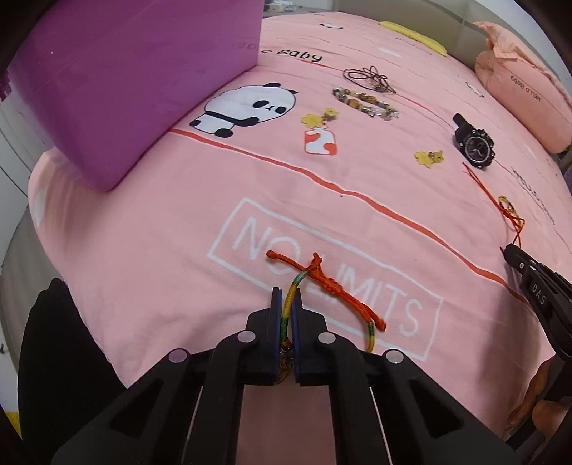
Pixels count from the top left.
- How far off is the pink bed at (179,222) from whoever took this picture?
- 0.134 m
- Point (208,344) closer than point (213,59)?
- Yes
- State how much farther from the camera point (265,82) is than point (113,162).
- 0.094 m
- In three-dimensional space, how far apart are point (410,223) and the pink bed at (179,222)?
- 0.162 m
